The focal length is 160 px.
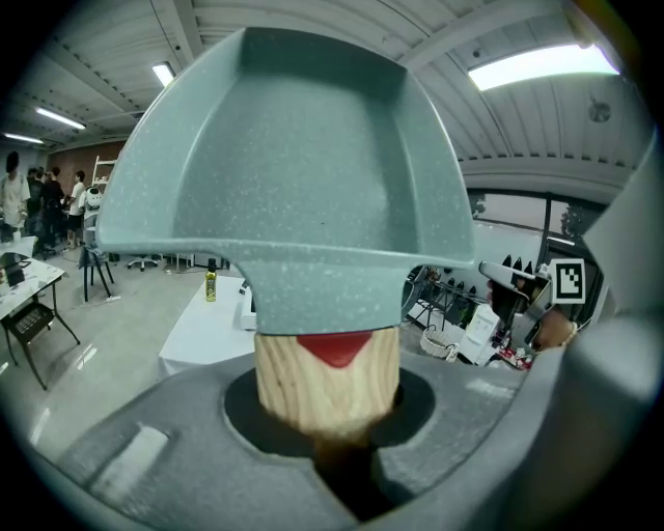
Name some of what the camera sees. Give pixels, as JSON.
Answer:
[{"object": "pan", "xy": [302, 175]}, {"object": "wooden handle", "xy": [324, 379]}]

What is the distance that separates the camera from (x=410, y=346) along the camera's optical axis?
187.7 centimetres

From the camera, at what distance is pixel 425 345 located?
4.654ft

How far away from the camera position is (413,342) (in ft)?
6.51

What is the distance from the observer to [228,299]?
737mm

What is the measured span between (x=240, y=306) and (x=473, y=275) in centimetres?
314.4

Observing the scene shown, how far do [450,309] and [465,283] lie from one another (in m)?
0.56

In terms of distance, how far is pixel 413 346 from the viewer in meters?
1.87

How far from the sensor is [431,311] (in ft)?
6.11

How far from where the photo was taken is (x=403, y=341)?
201.4cm

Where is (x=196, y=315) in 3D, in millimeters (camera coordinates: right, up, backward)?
(-562, -223, -530)

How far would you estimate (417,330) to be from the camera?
2.35 meters

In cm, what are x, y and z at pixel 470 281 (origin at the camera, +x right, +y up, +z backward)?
(234.7, -30.5, -208.6)
